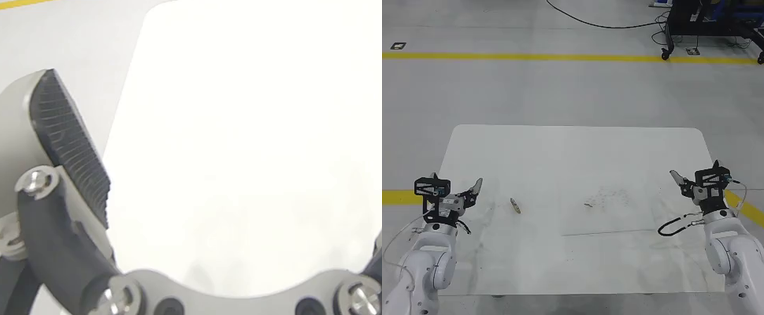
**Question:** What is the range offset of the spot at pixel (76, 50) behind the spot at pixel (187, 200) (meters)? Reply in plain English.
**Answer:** by 1.417 metres

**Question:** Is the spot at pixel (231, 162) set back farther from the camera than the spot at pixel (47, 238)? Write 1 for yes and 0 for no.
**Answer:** 1

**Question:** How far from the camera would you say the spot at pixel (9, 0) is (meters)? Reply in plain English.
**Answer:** I'd say 2.225 metres.

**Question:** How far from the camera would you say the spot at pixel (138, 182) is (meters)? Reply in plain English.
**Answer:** Depth: 0.305 metres.

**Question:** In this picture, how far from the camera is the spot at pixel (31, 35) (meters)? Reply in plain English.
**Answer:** That's 1.897 metres.

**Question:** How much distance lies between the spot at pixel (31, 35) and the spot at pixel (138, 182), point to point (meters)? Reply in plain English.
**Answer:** roughly 1.927 metres

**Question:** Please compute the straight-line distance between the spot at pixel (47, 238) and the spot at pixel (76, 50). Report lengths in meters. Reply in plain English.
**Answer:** 1.789 metres

